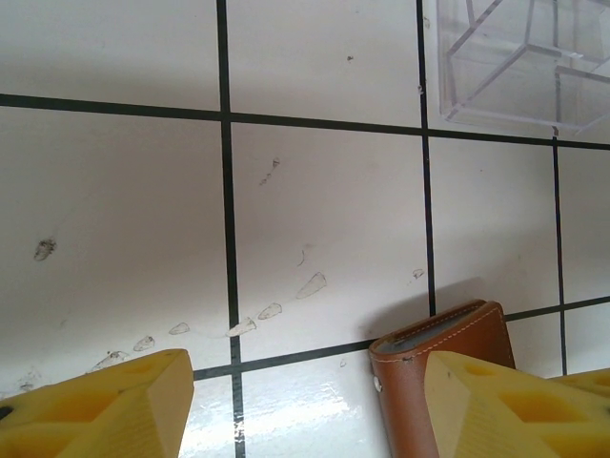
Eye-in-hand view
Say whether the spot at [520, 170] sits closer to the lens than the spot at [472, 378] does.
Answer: no
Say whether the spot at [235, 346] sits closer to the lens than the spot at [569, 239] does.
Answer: yes
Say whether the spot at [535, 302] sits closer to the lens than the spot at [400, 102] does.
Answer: no
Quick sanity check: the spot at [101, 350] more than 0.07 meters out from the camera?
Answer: yes
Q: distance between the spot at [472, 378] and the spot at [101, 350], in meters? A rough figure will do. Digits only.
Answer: 0.12
